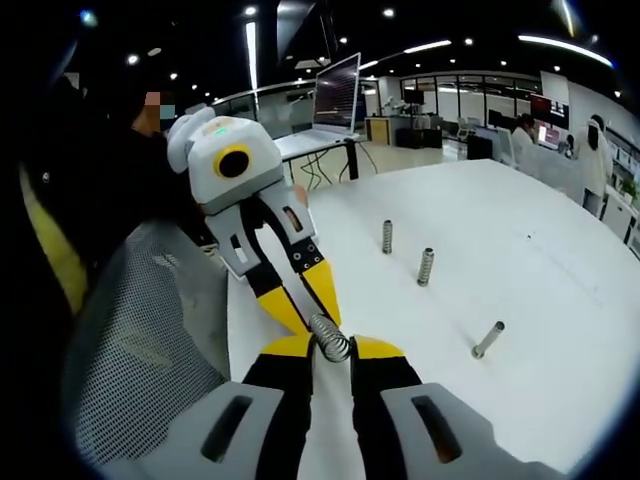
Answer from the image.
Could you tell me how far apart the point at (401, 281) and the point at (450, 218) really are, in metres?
0.223 metres

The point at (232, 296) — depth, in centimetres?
30.2 centimetres

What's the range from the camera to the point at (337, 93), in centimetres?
51.2 centimetres

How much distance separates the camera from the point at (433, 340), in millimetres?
201 millimetres

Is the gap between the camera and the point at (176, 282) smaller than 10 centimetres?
no

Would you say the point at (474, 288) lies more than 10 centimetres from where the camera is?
yes

